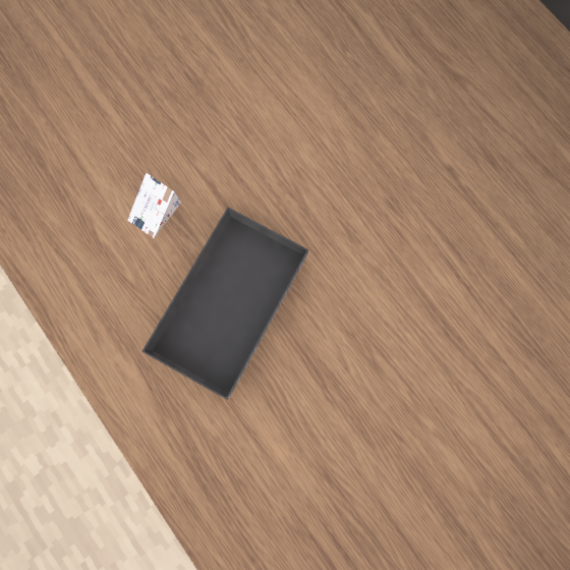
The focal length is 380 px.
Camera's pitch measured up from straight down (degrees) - 9°
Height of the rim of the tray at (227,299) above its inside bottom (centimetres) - 4 cm
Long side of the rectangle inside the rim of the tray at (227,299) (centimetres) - 23 cm
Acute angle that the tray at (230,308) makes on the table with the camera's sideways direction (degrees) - 62°
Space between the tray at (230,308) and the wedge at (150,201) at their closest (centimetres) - 8 cm
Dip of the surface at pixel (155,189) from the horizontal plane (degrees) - 31°
